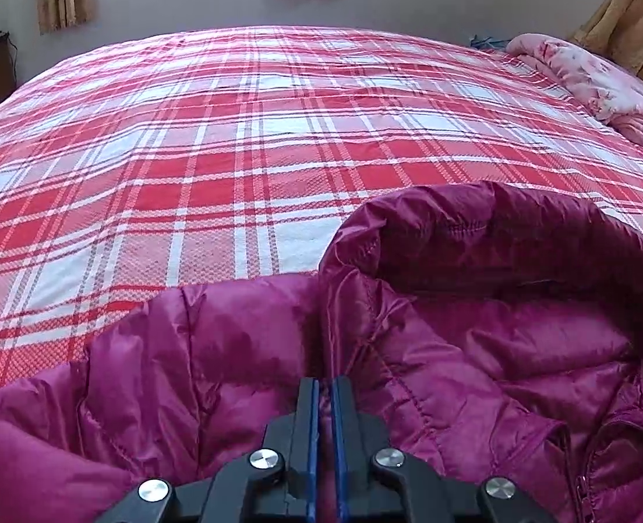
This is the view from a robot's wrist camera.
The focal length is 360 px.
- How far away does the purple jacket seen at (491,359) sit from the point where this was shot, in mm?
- 124 millimetres.
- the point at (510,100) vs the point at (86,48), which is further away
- The point at (86,48).
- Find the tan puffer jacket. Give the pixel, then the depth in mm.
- Can't see any tan puffer jacket.
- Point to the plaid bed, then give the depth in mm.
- (176,173), 249 millimetres
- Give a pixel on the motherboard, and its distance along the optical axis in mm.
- Not in this picture.
